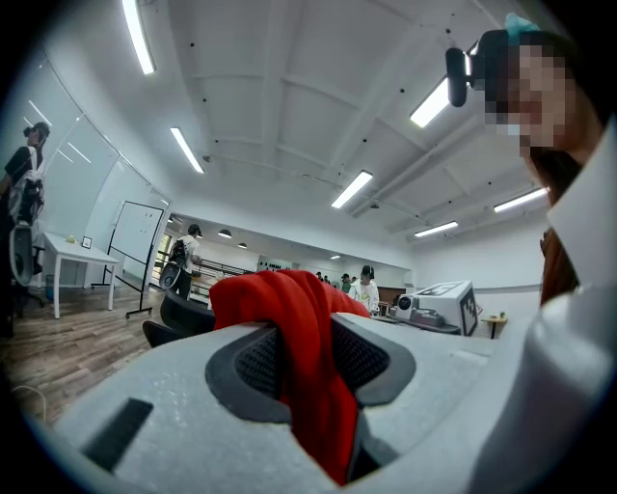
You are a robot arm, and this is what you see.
Prompt: which is deeper the surface at (x=271, y=195) or the surface at (x=174, y=220)
A. the surface at (x=271, y=195)
B. the surface at (x=174, y=220)
Response: B.

Prompt: Quick one: the surface at (x=244, y=150) or the surface at (x=375, y=152), which is farther out from the camera?
A. the surface at (x=244, y=150)
B. the surface at (x=375, y=152)
Response: A.

Prompt: Is the surface at (x=269, y=200) less than 10 m from the camera?
A. No
B. Yes
Response: B.

Prompt: Determine whether the surface at (x=290, y=229) is located at a distance greater than 2.7 m from the camera.
A. No
B. Yes
Response: B.

